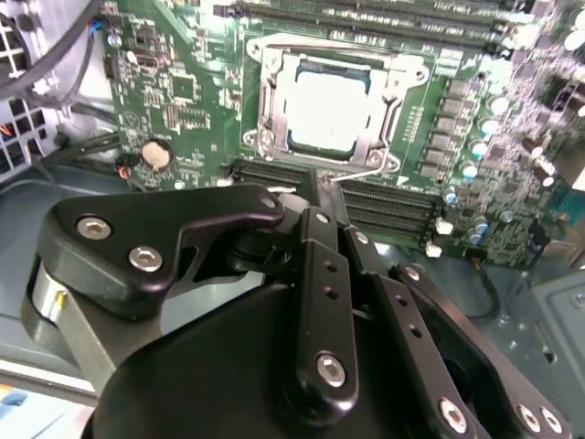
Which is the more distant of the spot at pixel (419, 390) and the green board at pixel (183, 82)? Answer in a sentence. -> Between the green board at pixel (183, 82) and the spot at pixel (419, 390), the one that lies farther from the camera is the green board at pixel (183, 82).
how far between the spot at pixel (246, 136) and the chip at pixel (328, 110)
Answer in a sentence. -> The actual distance between the spot at pixel (246, 136) and the chip at pixel (328, 110) is close to 59 millimeters.
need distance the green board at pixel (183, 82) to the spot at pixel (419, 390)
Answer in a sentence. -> The segment joining the green board at pixel (183, 82) and the spot at pixel (419, 390) has a length of 220 millimeters.
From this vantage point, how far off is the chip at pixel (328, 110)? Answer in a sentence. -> By my estimate, the chip at pixel (328, 110) is 215 millimeters from the camera.
